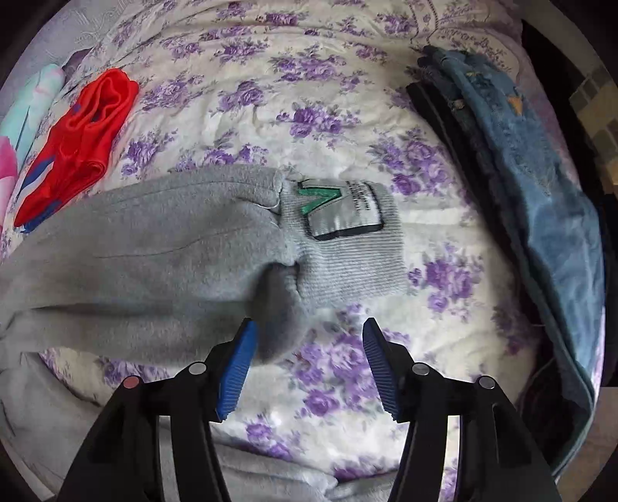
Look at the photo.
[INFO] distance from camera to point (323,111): 0.161 meters
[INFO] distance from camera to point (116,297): 0.112 meters
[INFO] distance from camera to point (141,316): 0.118 meters
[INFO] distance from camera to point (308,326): 0.119 meters
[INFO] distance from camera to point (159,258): 0.115 meters
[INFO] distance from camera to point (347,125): 0.159 meters
